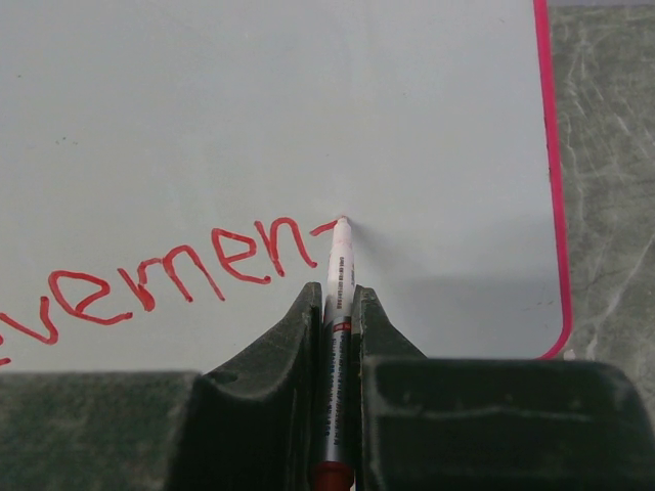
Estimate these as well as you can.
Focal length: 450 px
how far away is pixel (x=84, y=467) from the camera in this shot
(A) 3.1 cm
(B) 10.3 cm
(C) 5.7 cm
A
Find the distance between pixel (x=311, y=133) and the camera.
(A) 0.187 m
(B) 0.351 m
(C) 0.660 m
A
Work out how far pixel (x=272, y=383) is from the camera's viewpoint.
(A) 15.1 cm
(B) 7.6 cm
B
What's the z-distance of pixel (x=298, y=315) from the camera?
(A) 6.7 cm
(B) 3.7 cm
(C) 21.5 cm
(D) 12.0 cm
D
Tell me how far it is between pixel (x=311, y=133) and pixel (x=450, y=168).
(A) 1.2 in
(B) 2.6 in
B
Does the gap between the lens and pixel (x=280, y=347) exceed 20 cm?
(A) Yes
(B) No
B
